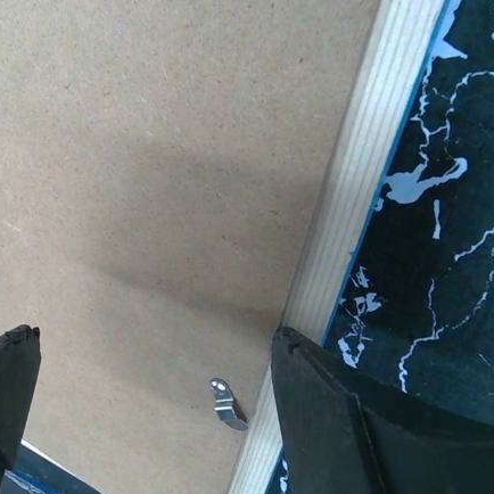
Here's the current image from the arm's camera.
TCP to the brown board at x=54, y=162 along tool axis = 5.2 cm.
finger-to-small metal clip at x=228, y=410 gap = 4.8 cm.
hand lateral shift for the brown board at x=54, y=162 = Left: 3.2 cm.
